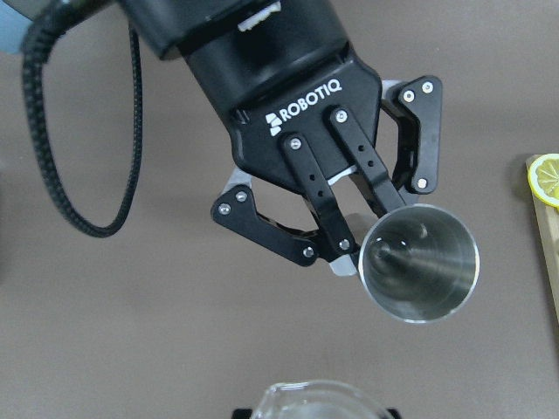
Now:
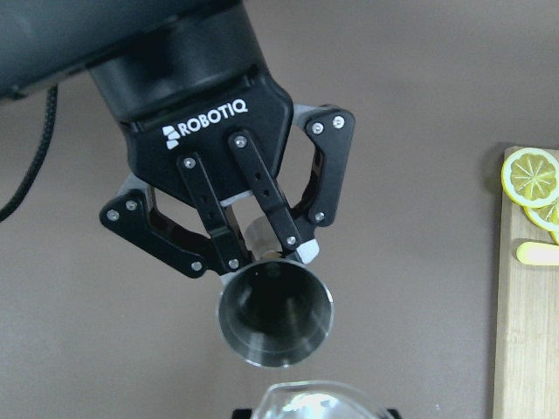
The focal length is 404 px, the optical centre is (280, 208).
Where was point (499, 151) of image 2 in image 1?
[519, 163]
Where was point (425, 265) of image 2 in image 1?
hidden
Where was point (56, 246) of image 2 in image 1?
[110, 298]
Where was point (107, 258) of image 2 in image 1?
[161, 304]
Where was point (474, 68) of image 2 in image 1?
[481, 93]
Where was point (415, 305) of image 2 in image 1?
[472, 318]
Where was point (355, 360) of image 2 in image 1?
[422, 384]
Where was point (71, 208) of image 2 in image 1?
[123, 259]
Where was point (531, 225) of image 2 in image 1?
out of view
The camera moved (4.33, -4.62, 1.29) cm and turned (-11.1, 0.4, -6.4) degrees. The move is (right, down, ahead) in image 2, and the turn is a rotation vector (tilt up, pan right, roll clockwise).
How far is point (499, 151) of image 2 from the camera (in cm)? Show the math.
Same point in image 1: (519, 163)
Lens distortion: small
Without the rotation = (519, 163) rotated by (11.1, -0.4, 6.4) degrees = (532, 110)
Shift in y = 110 - 151 = -41 px
Pixels from centre = 110 - 208 = -98 px
Depth = (focal length * move down - pixels from centre * move ahead) / shift = (404 * (-4.62) - (-98) * 1.29) / (-41) = (-1866.48 - (-126.42)) / (-41) = -1740.06 / (-41) = 42.4 cm
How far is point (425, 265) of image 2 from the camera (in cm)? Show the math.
Same point in image 1: hidden, so can't triangulate
Depth by eye: about 40.5 cm
